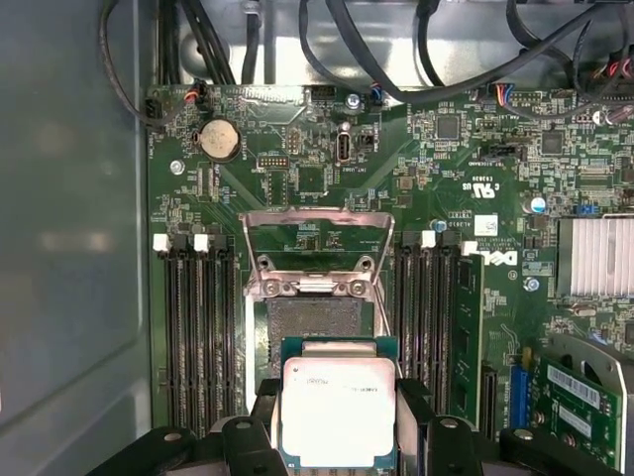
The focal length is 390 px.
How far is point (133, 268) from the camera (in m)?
0.201
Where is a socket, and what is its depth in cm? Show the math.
Pixel: (316, 321)
Edge pixels: (267, 336), (374, 327)
Size in pixels = sqrt((374 - 267)**2 + (336 - 327)**2) = 107 px
True size ~ 5.9 cm
Distance = focal length * true size / size in pixels = 390 * 5.9 / 107 = 21.5 cm
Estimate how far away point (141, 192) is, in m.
0.208
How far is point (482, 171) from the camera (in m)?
0.215
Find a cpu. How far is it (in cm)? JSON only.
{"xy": [338, 413], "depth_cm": 14.8}
